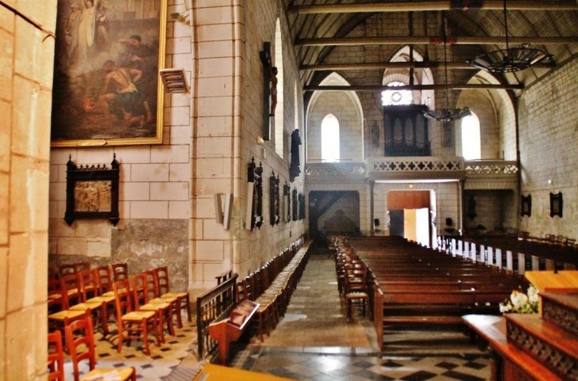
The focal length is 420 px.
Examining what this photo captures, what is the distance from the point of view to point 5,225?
1830 mm

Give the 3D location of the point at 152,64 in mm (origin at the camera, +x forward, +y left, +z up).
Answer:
(7613, 2469, 2276)

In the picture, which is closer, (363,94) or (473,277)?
(473,277)

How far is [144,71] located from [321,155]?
1533 centimetres

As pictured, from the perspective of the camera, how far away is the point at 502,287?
219 inches

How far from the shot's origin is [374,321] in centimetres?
590

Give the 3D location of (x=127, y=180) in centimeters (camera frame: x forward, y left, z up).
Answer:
(756, 291, 17)

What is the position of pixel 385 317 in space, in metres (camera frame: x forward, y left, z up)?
(5.44, -1.24, -1.64)

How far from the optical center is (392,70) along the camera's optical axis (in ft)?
77.2

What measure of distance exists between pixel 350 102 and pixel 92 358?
2033cm

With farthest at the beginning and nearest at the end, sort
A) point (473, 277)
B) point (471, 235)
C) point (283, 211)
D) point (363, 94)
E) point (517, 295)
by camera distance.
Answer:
point (363, 94), point (471, 235), point (283, 211), point (473, 277), point (517, 295)

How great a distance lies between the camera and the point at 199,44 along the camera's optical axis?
696 centimetres

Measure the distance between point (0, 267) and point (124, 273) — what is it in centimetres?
548

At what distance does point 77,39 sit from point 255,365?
6683 millimetres

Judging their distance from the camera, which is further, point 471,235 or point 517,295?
point 471,235

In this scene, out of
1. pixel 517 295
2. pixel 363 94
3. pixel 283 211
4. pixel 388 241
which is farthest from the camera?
pixel 363 94

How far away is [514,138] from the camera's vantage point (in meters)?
20.6

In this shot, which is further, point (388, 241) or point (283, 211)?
point (388, 241)

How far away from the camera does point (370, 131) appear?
68.4 feet

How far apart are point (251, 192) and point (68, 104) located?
389 cm

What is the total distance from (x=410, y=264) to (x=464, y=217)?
44.7 ft

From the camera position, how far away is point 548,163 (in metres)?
17.5

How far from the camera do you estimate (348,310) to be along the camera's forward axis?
266 inches
